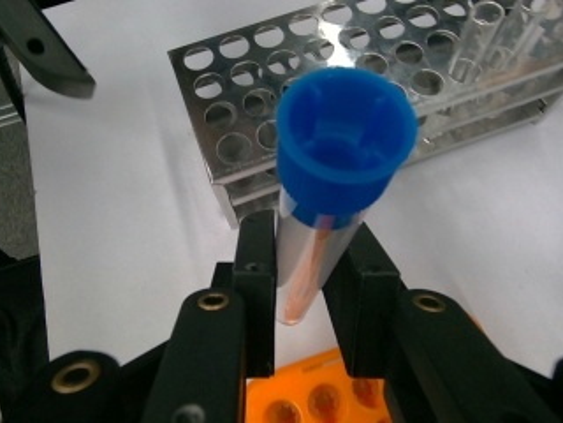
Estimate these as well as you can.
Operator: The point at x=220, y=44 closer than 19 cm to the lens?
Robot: No
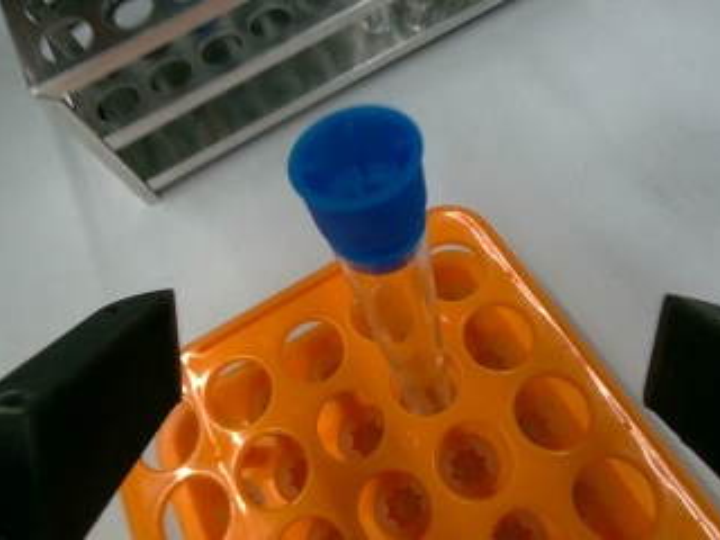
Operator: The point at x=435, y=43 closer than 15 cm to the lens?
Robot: No
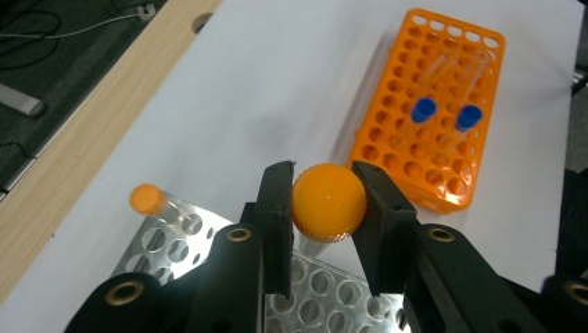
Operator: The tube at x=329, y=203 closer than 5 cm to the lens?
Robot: No
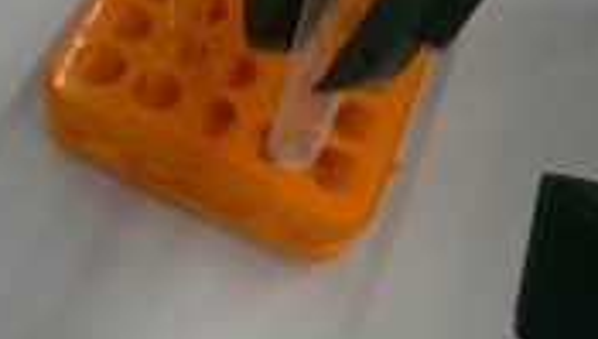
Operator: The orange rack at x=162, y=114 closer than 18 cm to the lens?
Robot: No
